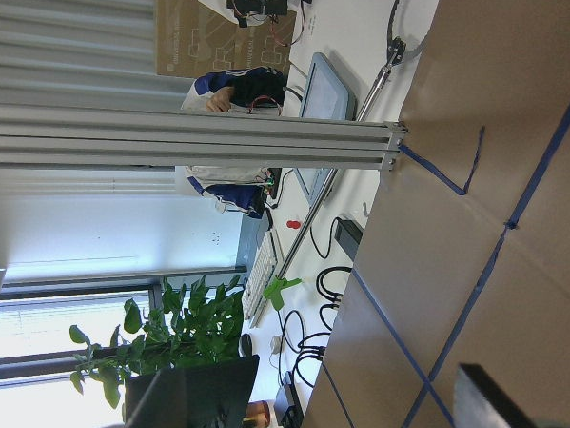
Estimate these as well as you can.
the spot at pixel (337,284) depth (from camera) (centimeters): 96.7
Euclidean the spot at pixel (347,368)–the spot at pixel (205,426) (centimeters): 57.8
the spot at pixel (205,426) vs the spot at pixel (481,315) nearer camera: spot at pixel (481,315)
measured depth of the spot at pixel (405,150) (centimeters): 60.2
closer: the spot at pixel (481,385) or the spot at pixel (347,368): spot at pixel (481,385)
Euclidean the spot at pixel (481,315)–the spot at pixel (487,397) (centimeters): 41.5
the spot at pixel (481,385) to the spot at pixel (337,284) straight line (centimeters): 84.9
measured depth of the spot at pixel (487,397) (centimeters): 12.1
